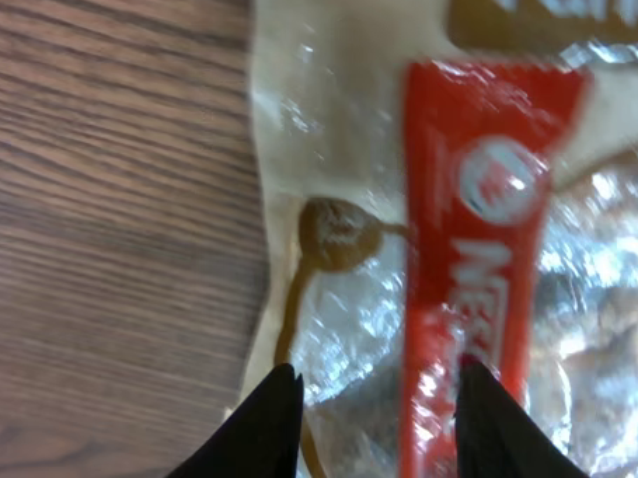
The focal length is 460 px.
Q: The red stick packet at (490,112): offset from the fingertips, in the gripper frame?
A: 2.3 cm to the right, then 5.4 cm up, then 1.7 cm forward
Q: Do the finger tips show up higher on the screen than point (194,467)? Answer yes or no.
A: yes
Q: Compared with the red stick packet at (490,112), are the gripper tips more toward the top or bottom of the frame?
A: bottom
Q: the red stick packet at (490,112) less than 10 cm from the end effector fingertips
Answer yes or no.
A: yes
